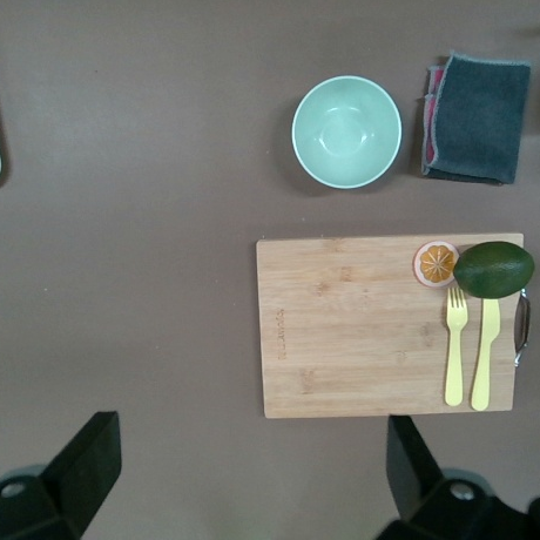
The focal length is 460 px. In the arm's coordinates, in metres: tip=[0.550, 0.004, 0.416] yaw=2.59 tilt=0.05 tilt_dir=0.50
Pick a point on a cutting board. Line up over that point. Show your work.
Cutting board: pixel (353, 331)
Where the gripper would land: (283, 257)
Offset right in the image ~ 0.088 m
Offset up in the image ~ -0.097 m
Image right, in the arm's axes = (cos(yaw), sin(yaw)) = (cos(2.59), sin(2.59)) = (-0.852, 0.524)
Image up, in the arm's axes = (-sin(yaw), cos(yaw)) = (-0.524, -0.852)
Move = offset right * image right + offset up * image up = 0.088 * (-0.852, 0.524) + (-0.097) * (-0.524, -0.852) = (-0.024, 0.129) m
Goal = tip + move = (0.550, 0.004) + (-0.024, 0.129) = (0.526, 0.133) m
Length of the move = sqrt((-0.024)**2 + 0.129**2) = 0.131 m
Already lined up (within 0.02 m)? 0.131 >= 0.02, so no
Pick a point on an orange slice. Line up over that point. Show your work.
Orange slice: pixel (434, 258)
Where the gripper would land: (283, 257)
Offset right in the image ~ 0.185 m
Offset up in the image ~ -0.003 m
Image right, in the arm's axes = (cos(yaw), sin(yaw)) = (cos(2.59), sin(2.59)) = (-0.852, 0.524)
Image up, in the arm's axes = (-sin(yaw), cos(yaw)) = (-0.524, -0.852)
Move = offset right * image right + offset up * image up = 0.185 * (-0.852, 0.524) + (-0.003) * (-0.524, -0.852) = (-0.156, 0.099) m
Goal = tip + move = (0.550, 0.004) + (-0.156, 0.099) = (0.394, 0.103) m
Length of the move = sqrt((-0.156)**2 + 0.099**2) = 0.185 m
Already lined up (within 0.02 m)? 0.185 >= 0.02, so no
